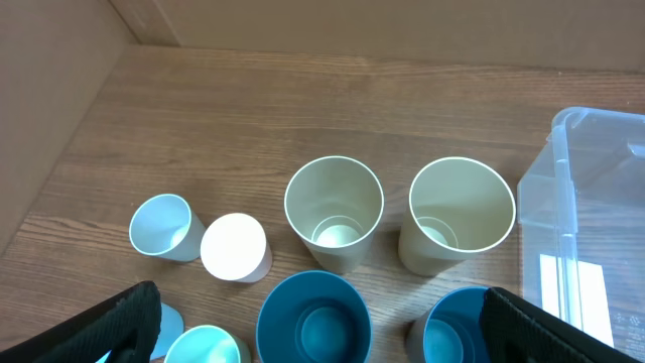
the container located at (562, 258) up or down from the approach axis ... down
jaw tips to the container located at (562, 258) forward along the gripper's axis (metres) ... 0.165
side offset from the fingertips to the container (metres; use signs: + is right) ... 0.218
